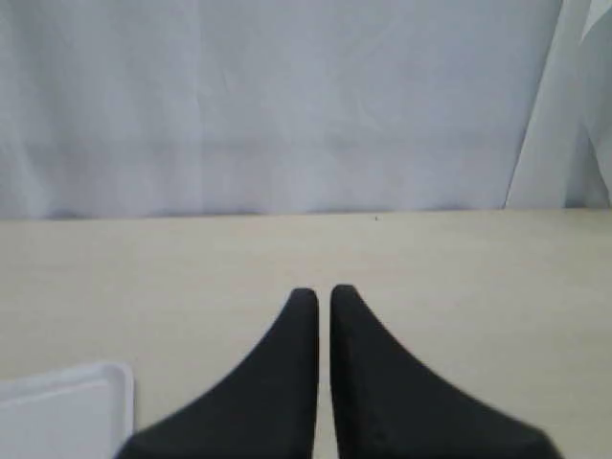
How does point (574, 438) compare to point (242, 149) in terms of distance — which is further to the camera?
point (242, 149)

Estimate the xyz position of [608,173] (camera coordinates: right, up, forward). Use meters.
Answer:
(0.424, 0.078, 0.666)

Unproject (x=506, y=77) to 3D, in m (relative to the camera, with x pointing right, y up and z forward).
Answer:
(0.250, 0.191, 0.589)

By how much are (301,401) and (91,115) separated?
2.084ft

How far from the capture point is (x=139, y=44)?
0.552 metres

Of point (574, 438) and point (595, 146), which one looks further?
point (595, 146)

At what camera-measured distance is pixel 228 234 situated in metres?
0.669

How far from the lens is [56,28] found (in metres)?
0.539

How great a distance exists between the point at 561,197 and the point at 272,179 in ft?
1.385

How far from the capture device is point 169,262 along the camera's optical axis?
601 millimetres

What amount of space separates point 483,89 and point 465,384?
0.373 meters

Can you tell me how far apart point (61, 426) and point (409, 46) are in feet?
1.709

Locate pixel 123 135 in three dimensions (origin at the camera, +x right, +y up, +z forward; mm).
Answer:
(-245, 126, 630)

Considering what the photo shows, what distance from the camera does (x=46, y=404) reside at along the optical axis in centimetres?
39.4

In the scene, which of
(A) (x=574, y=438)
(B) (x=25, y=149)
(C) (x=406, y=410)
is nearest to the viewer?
(C) (x=406, y=410)

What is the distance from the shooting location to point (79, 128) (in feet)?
2.045

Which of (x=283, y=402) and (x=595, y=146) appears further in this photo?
(x=595, y=146)

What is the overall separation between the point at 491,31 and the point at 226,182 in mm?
392

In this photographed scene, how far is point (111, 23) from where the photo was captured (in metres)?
0.537

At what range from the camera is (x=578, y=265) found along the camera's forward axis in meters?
0.580

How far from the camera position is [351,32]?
21.66 inches

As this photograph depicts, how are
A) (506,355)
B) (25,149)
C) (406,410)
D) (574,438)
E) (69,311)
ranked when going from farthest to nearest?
1. (25,149)
2. (69,311)
3. (506,355)
4. (574,438)
5. (406,410)

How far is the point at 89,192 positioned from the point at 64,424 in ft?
1.261
